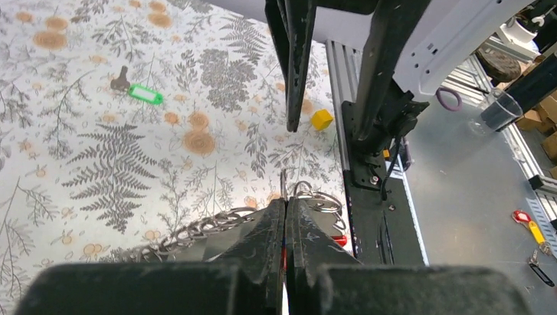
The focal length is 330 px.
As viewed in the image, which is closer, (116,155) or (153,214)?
(153,214)

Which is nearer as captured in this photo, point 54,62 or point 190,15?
point 54,62

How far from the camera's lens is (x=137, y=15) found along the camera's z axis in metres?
0.60

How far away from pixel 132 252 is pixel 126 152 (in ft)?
0.45

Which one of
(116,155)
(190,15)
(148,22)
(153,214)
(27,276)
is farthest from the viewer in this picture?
(190,15)

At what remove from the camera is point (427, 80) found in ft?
1.46

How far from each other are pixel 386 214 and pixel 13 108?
1.746ft

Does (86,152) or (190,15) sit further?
(190,15)

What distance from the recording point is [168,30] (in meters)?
0.61

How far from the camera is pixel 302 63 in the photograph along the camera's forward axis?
139 millimetres

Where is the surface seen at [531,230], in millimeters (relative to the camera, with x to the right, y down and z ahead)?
(515, 148, 635)

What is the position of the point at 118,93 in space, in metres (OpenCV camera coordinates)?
(-0.229, -0.092, 0.485)

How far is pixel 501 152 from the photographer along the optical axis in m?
0.78

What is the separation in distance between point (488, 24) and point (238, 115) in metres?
0.37

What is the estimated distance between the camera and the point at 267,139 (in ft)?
1.75

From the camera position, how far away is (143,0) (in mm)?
632

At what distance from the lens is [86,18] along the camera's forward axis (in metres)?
0.55

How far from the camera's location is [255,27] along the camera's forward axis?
27.96 inches

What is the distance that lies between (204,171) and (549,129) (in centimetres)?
353.3

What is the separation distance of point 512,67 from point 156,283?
2003 mm

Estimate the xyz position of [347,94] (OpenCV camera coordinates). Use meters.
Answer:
(0.145, -0.131, 0.684)

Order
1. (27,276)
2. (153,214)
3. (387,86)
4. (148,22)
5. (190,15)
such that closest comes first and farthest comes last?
1. (387,86)
2. (27,276)
3. (153,214)
4. (148,22)
5. (190,15)

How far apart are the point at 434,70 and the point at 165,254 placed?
1.359 ft
